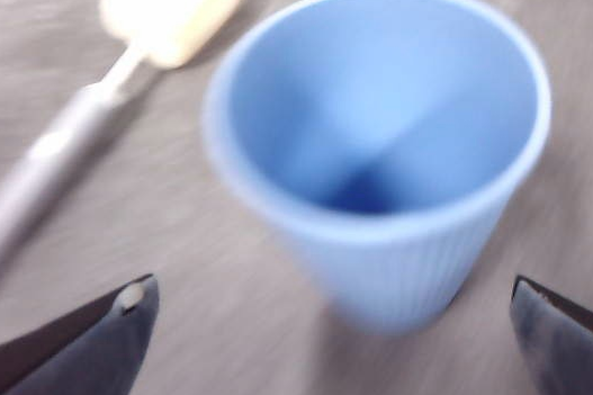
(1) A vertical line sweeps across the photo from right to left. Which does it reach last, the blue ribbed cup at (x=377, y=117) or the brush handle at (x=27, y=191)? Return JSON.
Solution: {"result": "the brush handle"}
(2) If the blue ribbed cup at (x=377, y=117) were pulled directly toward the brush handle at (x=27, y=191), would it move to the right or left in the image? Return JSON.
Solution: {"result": "left"}
